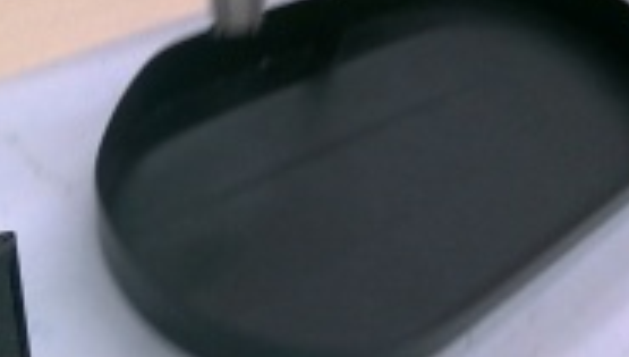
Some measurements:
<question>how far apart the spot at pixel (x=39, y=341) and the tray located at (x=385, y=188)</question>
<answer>about 6 in</answer>
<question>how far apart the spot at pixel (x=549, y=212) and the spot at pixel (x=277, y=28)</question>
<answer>about 6 in</answer>
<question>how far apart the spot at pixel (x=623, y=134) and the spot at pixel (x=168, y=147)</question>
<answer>about 9 in</answer>
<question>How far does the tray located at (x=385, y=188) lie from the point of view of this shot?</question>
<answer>about 12 in</answer>
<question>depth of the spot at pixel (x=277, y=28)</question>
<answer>about 13 in</answer>
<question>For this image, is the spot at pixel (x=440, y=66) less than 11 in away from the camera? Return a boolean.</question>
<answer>false</answer>
